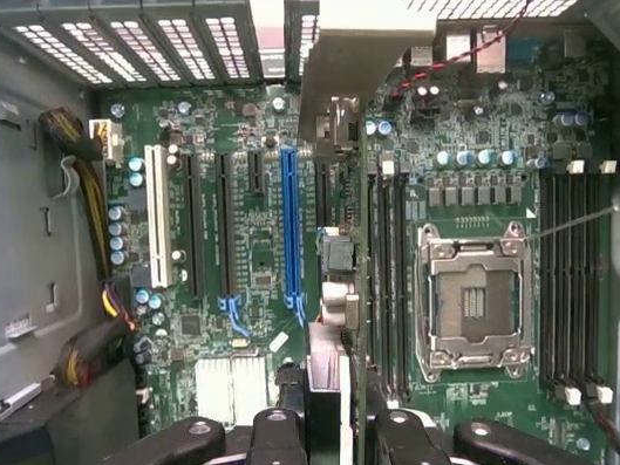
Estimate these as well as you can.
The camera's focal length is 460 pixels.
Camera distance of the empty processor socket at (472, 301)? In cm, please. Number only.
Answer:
29.5
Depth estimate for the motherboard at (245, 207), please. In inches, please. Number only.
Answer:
11.4
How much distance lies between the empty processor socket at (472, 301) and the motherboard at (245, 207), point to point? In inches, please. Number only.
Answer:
6.2
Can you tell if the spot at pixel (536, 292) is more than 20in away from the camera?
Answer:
Nope.
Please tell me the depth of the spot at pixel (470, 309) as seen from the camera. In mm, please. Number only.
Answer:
295
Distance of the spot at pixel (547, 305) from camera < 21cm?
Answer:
Nope.
